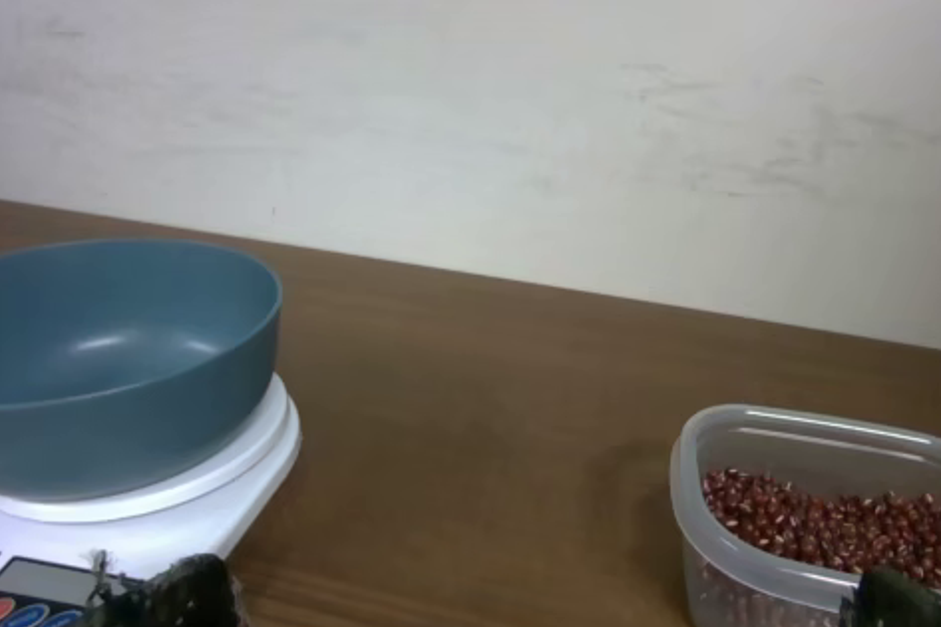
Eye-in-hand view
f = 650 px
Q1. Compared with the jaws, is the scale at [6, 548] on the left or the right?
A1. Left.

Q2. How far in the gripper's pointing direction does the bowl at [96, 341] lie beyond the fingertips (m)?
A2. 0.255 m.

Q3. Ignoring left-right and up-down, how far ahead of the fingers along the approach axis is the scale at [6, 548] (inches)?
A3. 5.4 in.

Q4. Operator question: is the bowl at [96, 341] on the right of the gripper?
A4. No.

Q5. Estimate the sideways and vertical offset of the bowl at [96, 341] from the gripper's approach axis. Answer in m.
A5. Left 0.254 m, down 0.069 m.

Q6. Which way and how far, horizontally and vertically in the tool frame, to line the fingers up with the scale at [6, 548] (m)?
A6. Left 0.228 m, down 0.114 m.

